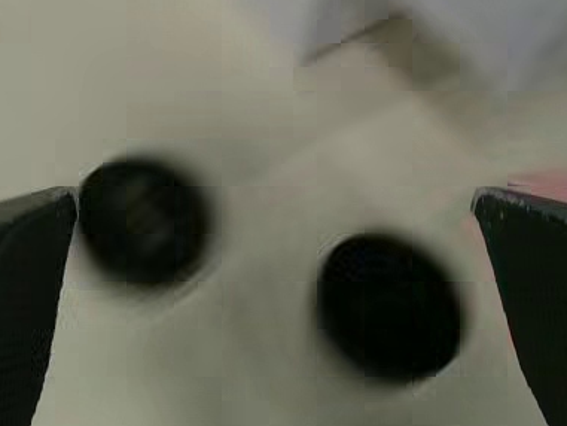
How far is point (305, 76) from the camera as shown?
11.23 inches

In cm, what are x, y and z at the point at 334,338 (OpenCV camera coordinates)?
(1.5, 4.0, 19.3)

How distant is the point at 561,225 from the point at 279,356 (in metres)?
0.140

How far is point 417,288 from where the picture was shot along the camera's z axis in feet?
0.656

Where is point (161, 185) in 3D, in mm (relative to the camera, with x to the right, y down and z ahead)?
(-45, -10, 210)

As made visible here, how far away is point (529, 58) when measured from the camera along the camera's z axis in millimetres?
186

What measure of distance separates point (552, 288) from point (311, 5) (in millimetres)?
193

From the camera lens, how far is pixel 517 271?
0.093m

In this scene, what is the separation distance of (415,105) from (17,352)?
0.793 feet

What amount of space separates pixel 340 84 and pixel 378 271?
11.5 centimetres

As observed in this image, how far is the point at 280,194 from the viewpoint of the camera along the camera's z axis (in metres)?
0.247

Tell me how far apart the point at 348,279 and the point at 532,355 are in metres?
0.115

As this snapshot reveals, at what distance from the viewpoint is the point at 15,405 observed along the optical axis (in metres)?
0.072

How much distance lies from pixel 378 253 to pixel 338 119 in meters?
0.086

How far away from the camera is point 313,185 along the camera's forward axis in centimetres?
25.1

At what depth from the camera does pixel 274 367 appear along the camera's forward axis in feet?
0.672

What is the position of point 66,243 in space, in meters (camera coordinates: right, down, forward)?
(-0.036, 0.005, 0.094)

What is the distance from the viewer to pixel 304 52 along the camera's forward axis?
0.888ft
